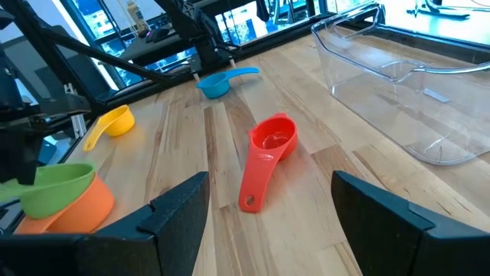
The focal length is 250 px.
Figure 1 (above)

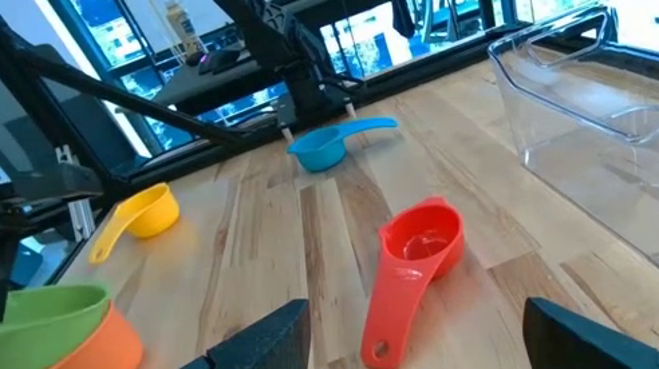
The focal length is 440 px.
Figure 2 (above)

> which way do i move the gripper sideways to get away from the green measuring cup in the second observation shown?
Right.
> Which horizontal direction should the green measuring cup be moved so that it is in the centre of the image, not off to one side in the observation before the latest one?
Right.
